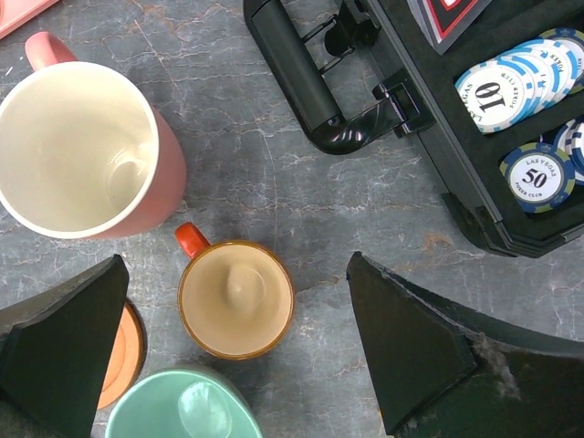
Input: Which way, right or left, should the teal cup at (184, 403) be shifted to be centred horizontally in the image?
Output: right
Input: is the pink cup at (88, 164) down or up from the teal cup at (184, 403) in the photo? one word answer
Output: up
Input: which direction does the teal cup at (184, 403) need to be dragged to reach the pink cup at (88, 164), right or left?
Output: left
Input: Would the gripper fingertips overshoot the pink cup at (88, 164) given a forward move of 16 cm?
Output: yep
